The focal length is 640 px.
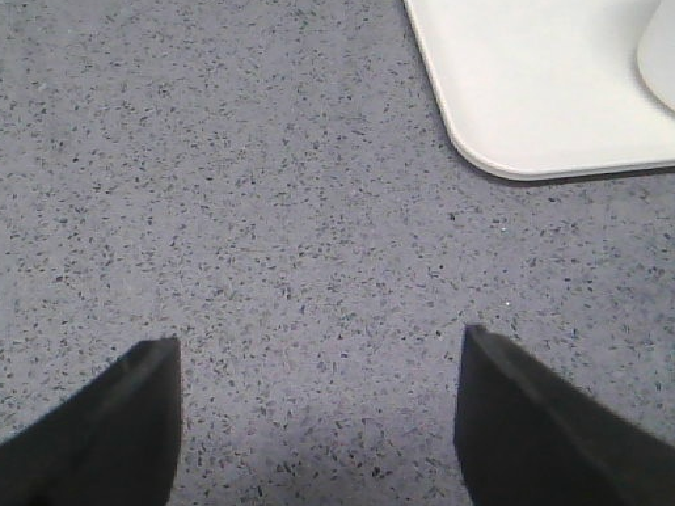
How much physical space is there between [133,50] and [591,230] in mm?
251

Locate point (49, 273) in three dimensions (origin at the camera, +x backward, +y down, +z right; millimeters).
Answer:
(-270, 8, -121)

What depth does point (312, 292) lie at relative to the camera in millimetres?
273

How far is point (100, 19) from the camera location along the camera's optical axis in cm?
35.3

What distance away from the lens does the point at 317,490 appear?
233 millimetres

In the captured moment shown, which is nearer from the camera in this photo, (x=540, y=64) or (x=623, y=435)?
(x=623, y=435)

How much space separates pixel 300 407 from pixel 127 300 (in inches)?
3.33

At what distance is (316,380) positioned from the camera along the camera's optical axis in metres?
0.253

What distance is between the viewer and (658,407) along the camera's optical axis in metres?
0.258

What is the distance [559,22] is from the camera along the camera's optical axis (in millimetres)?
373

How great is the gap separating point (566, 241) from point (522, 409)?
0.218 metres

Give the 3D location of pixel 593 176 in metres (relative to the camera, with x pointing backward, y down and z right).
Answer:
(-0.317, -0.038, 0.124)

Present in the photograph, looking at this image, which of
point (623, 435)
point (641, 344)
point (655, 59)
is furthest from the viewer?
point (655, 59)

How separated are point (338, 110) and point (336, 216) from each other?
6.6 cm

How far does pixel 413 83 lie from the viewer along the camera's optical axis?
34.2cm

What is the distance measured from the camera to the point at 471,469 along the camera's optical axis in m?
0.111

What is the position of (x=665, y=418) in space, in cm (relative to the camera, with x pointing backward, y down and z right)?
(-25.6, 6.4, 12.6)

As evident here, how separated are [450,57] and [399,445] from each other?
0.214m

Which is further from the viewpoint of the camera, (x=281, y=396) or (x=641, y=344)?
(x=641, y=344)

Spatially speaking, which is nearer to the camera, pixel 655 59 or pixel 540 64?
pixel 655 59

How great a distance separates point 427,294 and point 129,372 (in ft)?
0.628

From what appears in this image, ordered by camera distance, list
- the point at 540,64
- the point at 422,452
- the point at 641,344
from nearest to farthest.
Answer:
1. the point at 422,452
2. the point at 641,344
3. the point at 540,64

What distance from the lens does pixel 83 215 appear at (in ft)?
0.937
